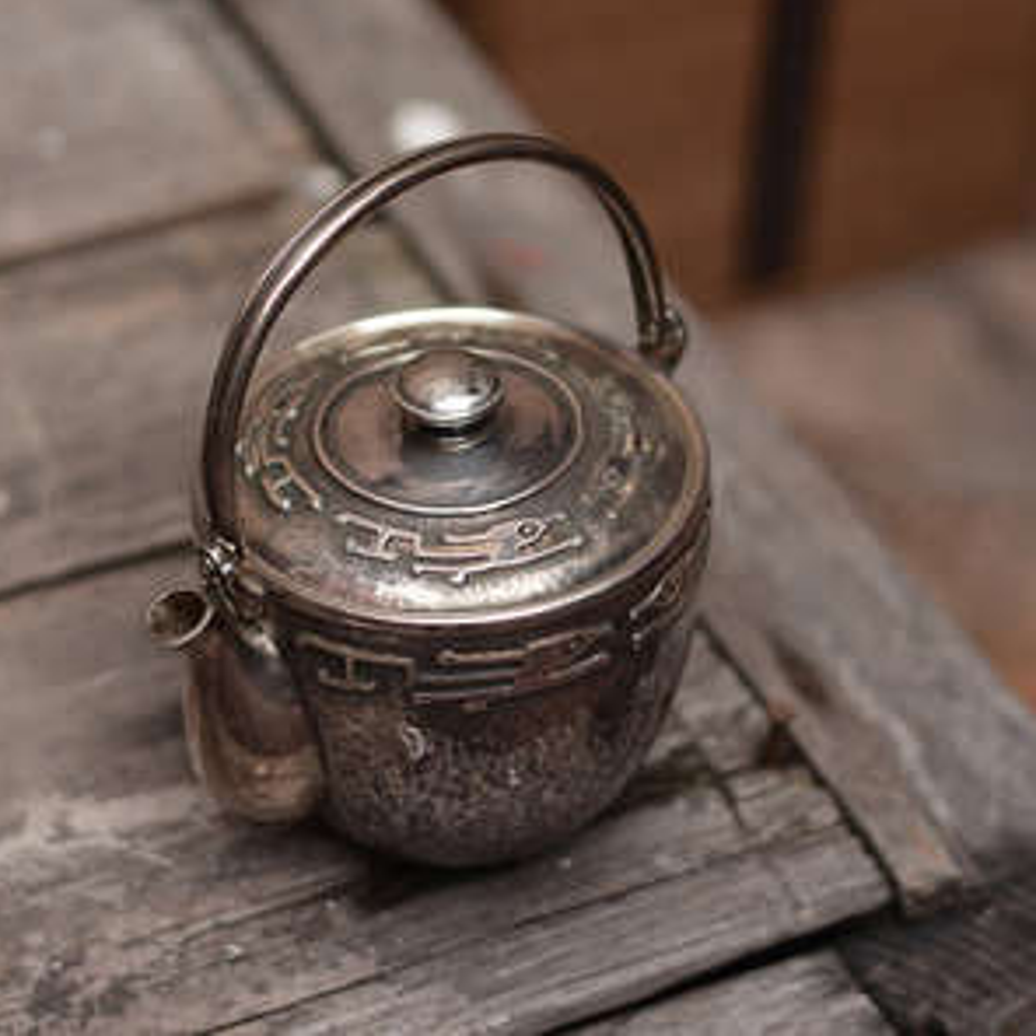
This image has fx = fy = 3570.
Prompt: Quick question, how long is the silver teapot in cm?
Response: It's 16.1 cm long.

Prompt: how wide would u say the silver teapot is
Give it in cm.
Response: I'd put it at 11.1 cm.

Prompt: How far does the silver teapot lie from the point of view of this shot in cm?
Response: About 77.8 cm.

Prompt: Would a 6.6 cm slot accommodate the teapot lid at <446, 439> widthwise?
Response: No

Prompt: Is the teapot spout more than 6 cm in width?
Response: No

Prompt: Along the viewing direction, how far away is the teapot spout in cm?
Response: The camera is 79.7 cm from the teapot spout.

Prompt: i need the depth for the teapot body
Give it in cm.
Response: Around 77.7 cm.

